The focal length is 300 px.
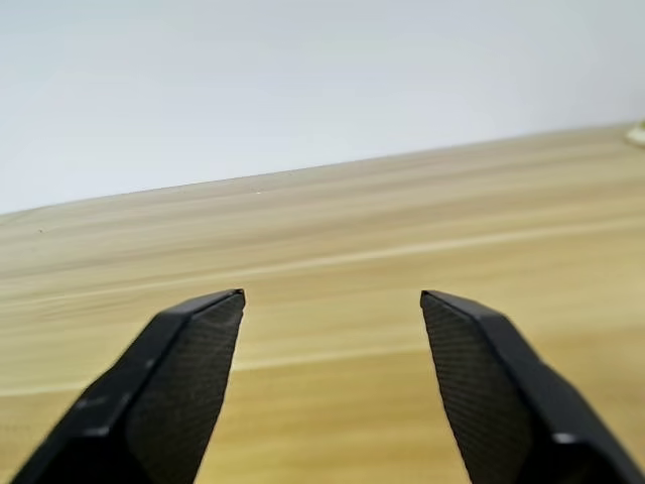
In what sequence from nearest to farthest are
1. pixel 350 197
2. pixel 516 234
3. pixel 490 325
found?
pixel 490 325
pixel 516 234
pixel 350 197

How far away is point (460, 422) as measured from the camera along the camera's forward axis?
0.247 feet

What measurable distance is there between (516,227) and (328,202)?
0.225m

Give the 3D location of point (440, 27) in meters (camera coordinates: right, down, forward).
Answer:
(0.160, -0.337, 0.438)

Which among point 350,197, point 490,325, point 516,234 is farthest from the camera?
point 350,197

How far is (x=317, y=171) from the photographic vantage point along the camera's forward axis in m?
0.528

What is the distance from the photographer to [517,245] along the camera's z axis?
0.267 meters

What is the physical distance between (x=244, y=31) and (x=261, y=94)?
0.265ft

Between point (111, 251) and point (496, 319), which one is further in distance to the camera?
point (111, 251)

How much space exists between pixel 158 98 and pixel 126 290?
34.8 centimetres

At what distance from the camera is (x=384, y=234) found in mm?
320

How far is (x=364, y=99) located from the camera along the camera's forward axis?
1.574ft

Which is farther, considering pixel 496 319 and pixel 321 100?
pixel 321 100

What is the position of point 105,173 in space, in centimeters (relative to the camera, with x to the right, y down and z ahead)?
(-39.4, -15.6, 53.9)

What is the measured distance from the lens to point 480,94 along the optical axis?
1.576 feet

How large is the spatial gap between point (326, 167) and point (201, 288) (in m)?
0.335

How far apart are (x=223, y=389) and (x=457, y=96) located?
0.544m

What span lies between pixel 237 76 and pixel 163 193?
245mm

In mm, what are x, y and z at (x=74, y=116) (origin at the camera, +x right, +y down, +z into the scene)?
(-415, -237, 493)

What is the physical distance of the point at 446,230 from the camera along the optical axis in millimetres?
307

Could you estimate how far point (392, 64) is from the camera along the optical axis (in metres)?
0.458

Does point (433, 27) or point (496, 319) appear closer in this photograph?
point (496, 319)

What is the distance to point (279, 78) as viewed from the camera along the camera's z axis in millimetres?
467
